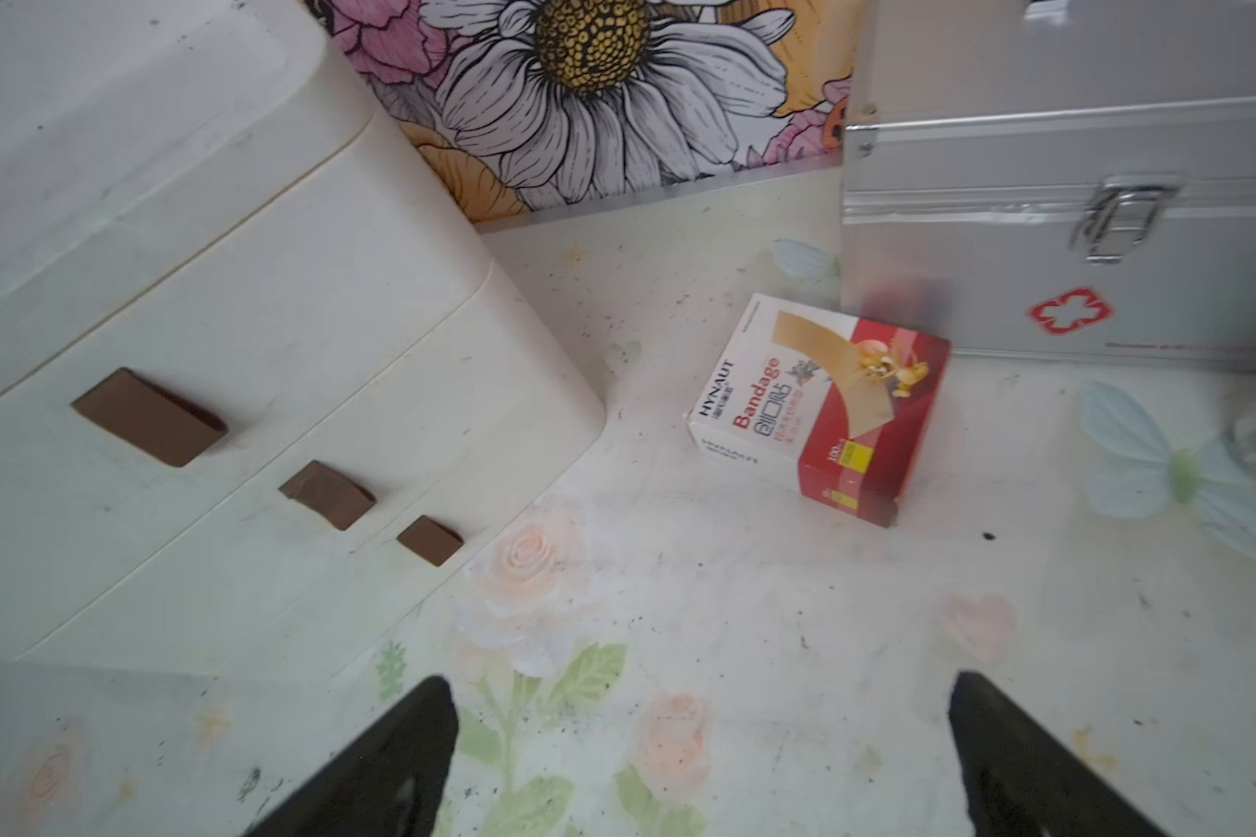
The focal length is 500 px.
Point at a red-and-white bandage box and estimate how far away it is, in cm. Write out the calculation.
Position in the image: (834, 407)
Edge pixels: (716, 364), (922, 436)
Size in the image = √((922 - 716)² + (436 - 364)²) = 218 px
Real size ≈ 12.9 cm
Depth = focal length × real size / size in the image = 500 × 12.9 / 218 = 29.6 cm
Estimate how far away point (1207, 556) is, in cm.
25.8
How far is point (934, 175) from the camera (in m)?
0.23
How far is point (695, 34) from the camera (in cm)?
40.8
